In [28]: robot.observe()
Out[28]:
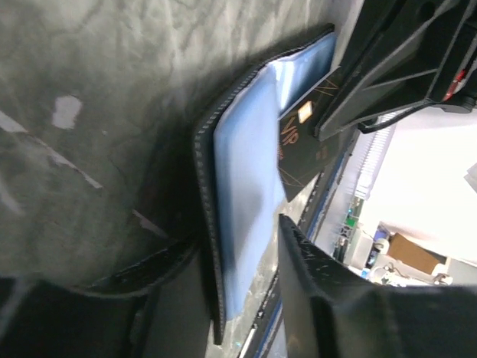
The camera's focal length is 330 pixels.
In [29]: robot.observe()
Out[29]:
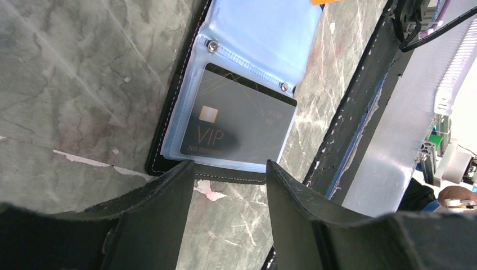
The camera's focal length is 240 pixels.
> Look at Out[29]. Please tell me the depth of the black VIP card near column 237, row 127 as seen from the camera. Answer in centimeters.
The camera is separated from the black VIP card near column 237, row 127 by 16.3 centimetres.
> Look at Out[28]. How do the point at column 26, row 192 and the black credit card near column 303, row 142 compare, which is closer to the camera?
Comparing how far the point at column 26, row 192 and the black credit card near column 303, row 142 are from the camera, the nearer is the point at column 26, row 192.
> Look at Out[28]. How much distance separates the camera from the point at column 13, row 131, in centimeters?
The camera is separated from the point at column 13, row 131 by 6.4 centimetres.
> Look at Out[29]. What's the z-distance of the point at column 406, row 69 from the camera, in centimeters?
The point at column 406, row 69 appears at a camera distance of 37.6 centimetres.
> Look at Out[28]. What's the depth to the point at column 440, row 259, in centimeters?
The distance from the camera to the point at column 440, row 259 is 229.3 centimetres.
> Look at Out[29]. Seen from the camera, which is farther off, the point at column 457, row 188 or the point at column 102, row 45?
Of the two, the point at column 457, row 188 and the point at column 102, row 45, the farther is the point at column 457, row 188.
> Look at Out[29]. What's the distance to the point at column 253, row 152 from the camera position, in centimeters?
The depth of the point at column 253, row 152 is 17.9 centimetres.
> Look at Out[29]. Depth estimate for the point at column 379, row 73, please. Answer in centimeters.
The distance between the lens and the point at column 379, row 73 is 31.2 centimetres.
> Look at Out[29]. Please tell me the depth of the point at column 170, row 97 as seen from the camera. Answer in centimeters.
Looking through the camera, the point at column 170, row 97 is about 13.2 centimetres away.
